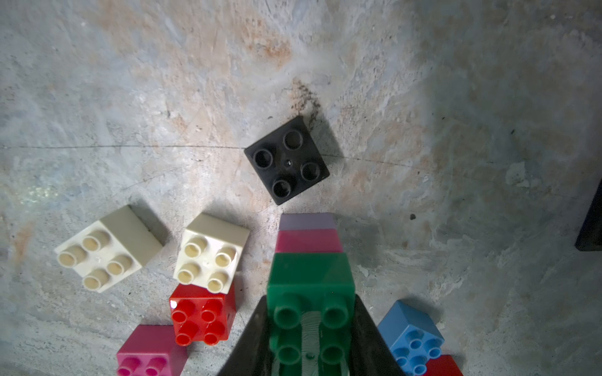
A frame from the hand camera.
If this photo were rotated 90 degrees counterclockwise, would the glossy green brick at [309, 276] be above or below the red brick at [201, 319]?
above
Under the convention that brightness falls off with distance from the lens in a depth image, which object shows up more dimly, the glossy green brick at [309, 276] or the lilac brick at [307, 221]?
the lilac brick
If I poke the right side of the red brick at [201, 319], as seen in the image, does it move closer to the lilac brick at [307, 221]?
no
